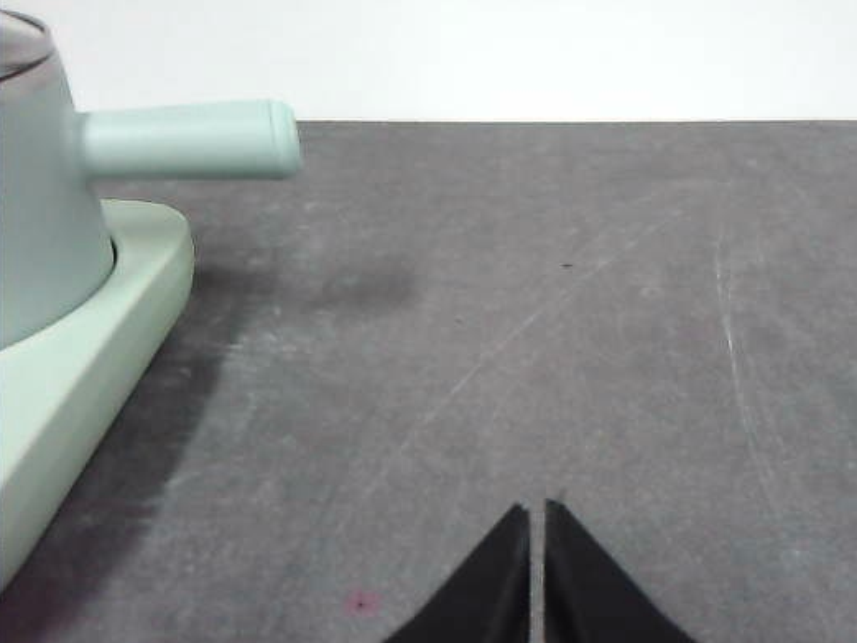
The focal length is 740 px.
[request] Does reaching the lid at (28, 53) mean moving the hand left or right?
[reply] left
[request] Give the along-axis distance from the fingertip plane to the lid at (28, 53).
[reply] approx. 18.3 cm
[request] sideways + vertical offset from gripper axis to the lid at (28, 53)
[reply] left: 18.2 cm / up: 7.6 cm
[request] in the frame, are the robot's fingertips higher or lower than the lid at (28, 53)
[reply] lower
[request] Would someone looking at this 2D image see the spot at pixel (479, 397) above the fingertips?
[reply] yes
